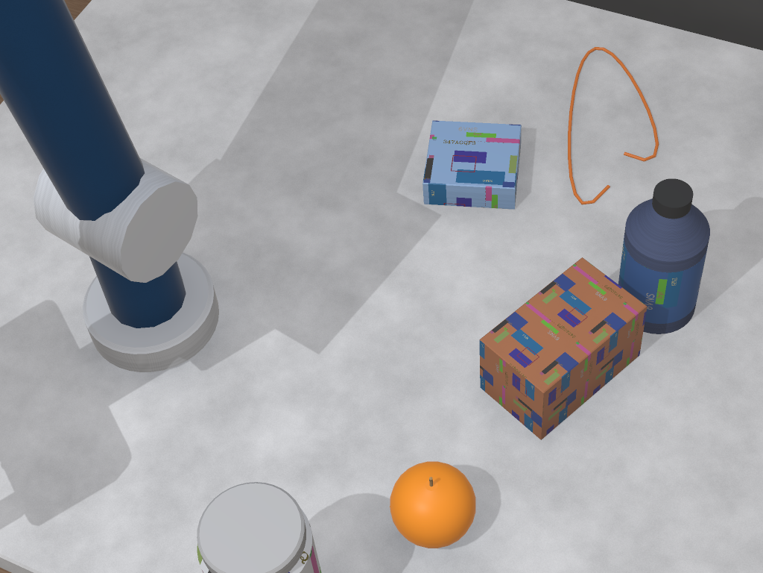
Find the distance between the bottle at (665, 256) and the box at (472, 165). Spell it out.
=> Twenty-three centimetres.
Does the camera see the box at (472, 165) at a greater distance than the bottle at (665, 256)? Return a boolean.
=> True
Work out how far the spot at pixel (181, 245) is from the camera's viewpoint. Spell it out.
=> One hundred six centimetres.
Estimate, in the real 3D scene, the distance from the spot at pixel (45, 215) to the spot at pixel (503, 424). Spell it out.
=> Forty centimetres.
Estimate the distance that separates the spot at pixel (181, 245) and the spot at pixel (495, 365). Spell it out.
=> Twenty-seven centimetres.
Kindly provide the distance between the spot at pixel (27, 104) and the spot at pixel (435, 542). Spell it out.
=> Forty-three centimetres.
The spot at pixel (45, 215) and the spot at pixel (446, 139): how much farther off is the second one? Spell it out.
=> Twenty centimetres.
